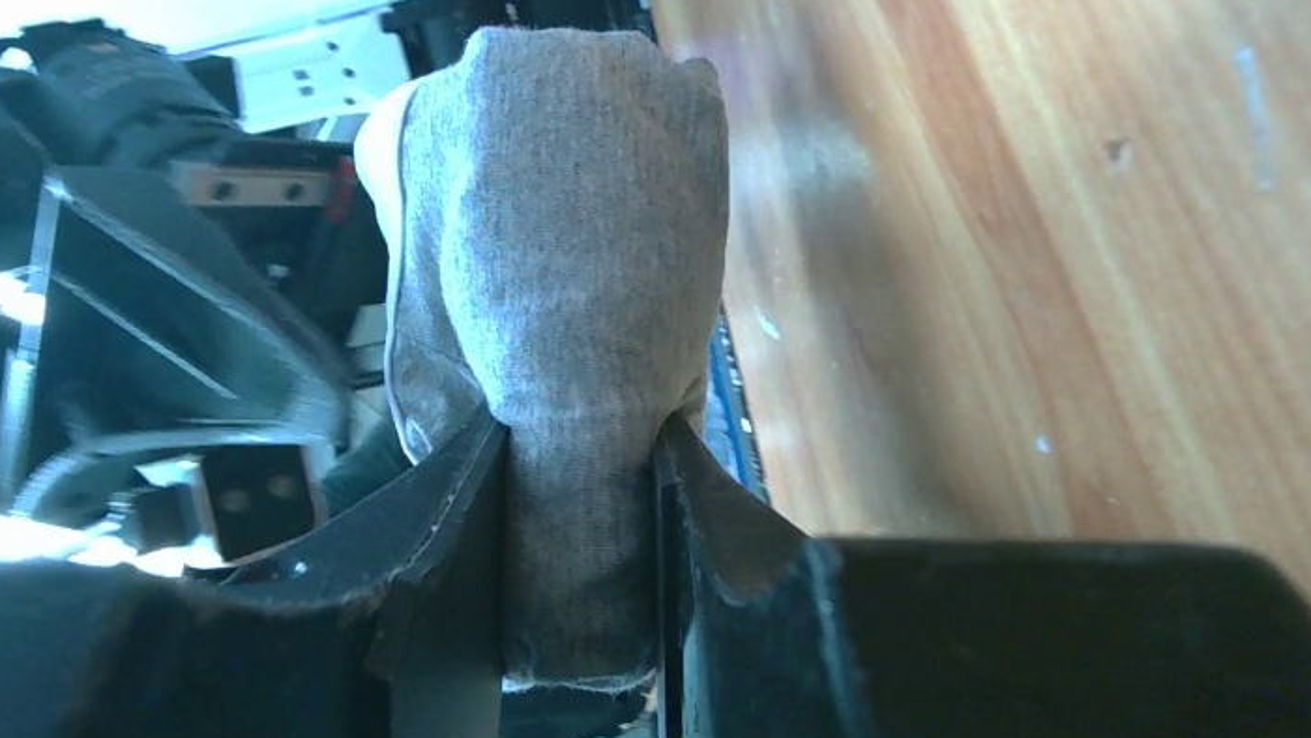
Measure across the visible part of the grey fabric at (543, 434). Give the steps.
Real size ≈ 9.8 cm
Edge pixels: (543, 32), (543, 682)
Apparent size = 682 − 32 = 650 px
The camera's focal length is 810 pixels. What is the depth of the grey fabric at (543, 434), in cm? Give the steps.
Distance = focal length × real size / apparent size = 810 × 9.8 / 650 = 12.2 cm
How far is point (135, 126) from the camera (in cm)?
24.4
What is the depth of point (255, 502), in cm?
28.1
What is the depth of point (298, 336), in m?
0.15
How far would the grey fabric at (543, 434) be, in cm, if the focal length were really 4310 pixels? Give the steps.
Distance = focal length × real size / apparent size = 4310 × 9.8 / 650 = 65.0 cm
